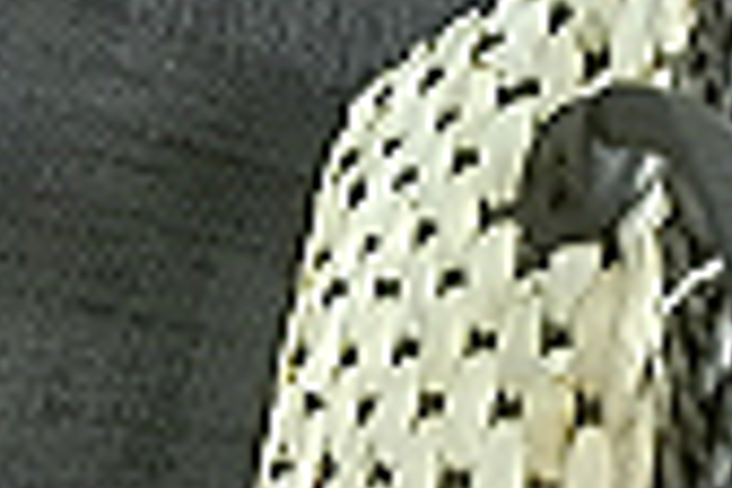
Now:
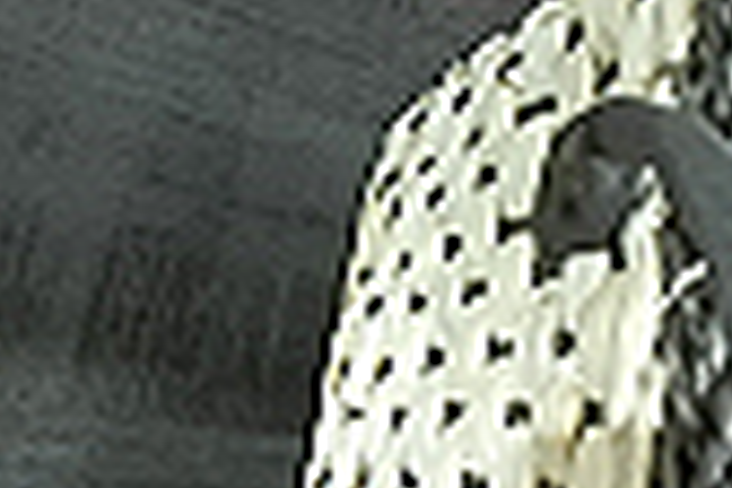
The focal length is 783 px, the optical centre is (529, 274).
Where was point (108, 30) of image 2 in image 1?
out of view
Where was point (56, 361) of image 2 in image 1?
out of view
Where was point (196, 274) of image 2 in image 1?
out of view
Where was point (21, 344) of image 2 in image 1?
out of view
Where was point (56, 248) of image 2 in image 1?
out of view
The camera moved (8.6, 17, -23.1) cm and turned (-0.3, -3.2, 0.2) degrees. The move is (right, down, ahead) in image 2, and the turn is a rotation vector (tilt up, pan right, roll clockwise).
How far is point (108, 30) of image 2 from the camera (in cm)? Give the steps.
Same point in image 1: out of view, so can't triangulate
Depth by eye ≈ 71.7 cm
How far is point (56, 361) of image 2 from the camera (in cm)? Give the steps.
Same point in image 1: out of view, so can't triangulate
Depth by eye ≈ 66.2 cm
